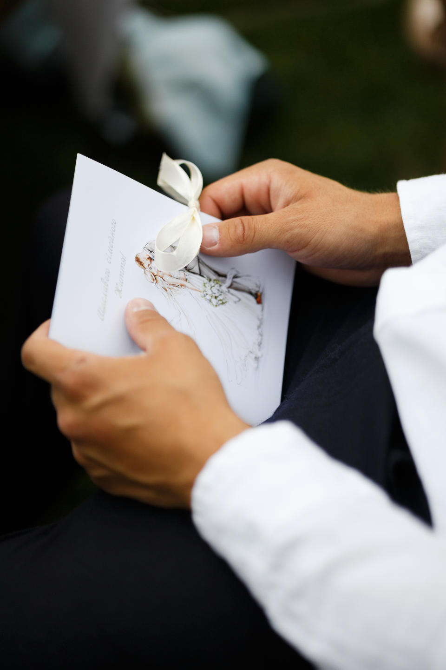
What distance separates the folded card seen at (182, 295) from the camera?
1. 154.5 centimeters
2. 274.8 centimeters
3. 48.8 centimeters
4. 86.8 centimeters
3
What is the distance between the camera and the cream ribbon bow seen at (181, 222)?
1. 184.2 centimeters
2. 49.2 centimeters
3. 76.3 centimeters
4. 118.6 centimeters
2
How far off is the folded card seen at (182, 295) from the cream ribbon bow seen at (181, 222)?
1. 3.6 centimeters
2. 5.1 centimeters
2
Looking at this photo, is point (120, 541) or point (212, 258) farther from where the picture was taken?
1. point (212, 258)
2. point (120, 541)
1
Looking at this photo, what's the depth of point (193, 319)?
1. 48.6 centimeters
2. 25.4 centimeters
1
